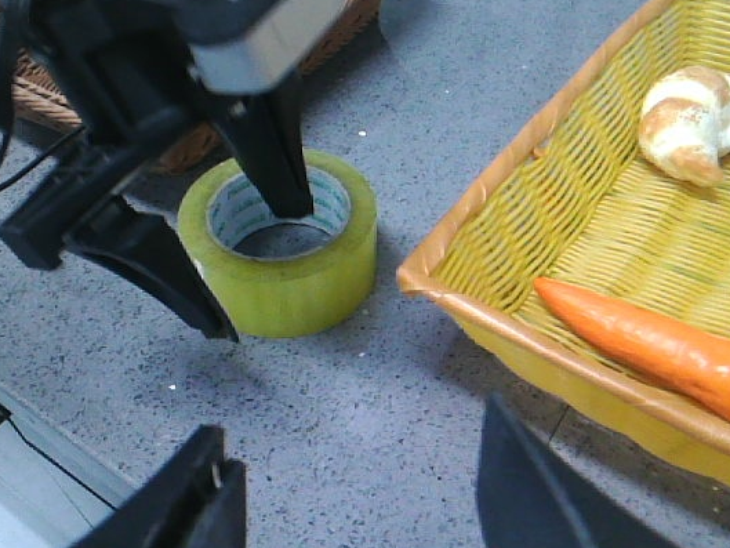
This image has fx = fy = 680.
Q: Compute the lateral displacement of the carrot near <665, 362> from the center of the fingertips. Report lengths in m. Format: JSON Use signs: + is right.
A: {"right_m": 0.143}
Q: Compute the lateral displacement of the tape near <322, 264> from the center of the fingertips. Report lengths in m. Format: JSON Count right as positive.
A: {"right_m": -0.016}
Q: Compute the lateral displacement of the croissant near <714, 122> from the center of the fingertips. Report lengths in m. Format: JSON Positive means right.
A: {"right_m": 0.222}
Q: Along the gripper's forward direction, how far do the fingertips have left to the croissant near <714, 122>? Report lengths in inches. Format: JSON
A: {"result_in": 13.1}
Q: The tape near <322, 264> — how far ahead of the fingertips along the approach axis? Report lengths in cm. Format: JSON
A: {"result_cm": 23.5}
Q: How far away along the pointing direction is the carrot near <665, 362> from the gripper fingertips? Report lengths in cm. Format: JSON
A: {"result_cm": 18.4}
